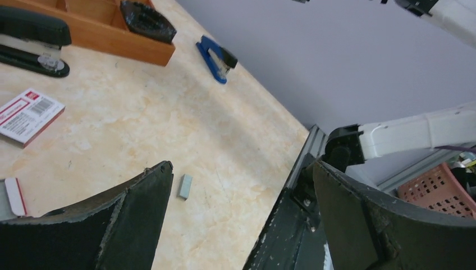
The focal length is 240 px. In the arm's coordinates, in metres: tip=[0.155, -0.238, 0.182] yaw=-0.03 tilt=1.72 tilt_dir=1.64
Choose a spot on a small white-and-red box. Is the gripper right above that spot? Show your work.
Small white-and-red box: at (30, 112)
Spot straight below the gripper: (144, 266)
Gap right in the image ≈ -0.170 m
Gap up in the image ≈ 0.111 m
Image right, in the arm's axes = (cos(yaw), sin(yaw)) = (cos(-0.03), sin(-0.03)) = (1.000, -0.030)
Image up, in the arm's axes = (-sin(yaw), cos(yaw)) = (0.030, 1.000)
Move = gap right × image right + gap up × image up = -0.170 × (1.000, -0.030) + 0.111 × (0.030, 1.000) = (-0.167, 0.116) m
New position = tip + move = (0.155, -0.238) + (-0.167, 0.116) = (-0.012, -0.122) m
Distance to move = √((-0.167)² + 0.116²) = 0.203 m
Lined up (within 0.02 m)? 0.203 ≥ 0.02, so no
